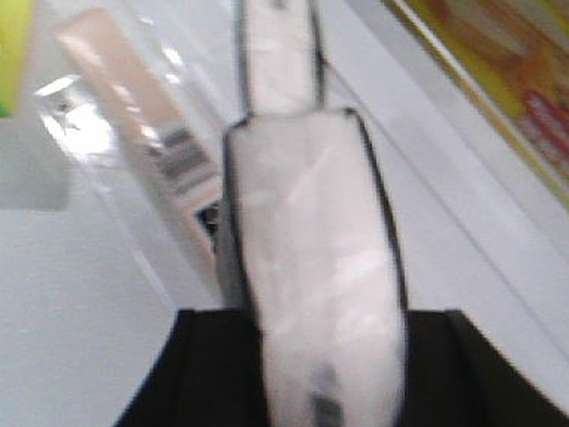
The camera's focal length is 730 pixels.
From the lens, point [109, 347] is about 356 millimeters away.
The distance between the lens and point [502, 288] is 372 millimeters.
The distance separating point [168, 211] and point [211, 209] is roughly 94 millimeters.
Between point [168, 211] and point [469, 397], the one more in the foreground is point [469, 397].
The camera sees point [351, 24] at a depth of 419 millimeters.
